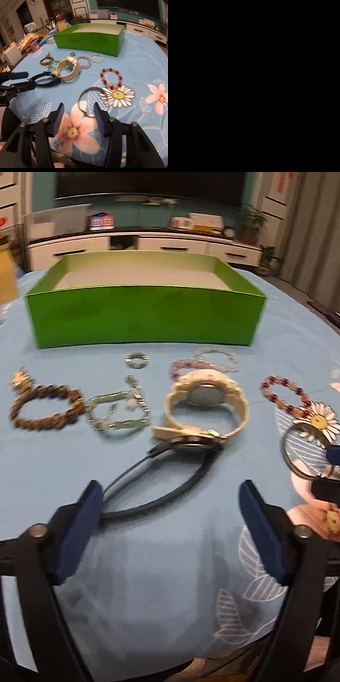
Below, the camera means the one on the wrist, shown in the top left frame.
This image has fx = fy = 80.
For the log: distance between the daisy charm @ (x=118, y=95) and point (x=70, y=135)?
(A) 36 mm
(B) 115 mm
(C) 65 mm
B

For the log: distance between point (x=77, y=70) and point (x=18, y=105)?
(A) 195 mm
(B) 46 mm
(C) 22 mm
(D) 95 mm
A

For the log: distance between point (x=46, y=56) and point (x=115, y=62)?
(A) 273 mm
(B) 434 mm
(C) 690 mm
A

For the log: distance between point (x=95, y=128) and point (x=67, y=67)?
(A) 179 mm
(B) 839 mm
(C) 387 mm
A

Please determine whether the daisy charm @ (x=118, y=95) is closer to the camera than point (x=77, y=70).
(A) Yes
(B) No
A

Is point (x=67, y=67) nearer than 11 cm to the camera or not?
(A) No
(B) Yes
A

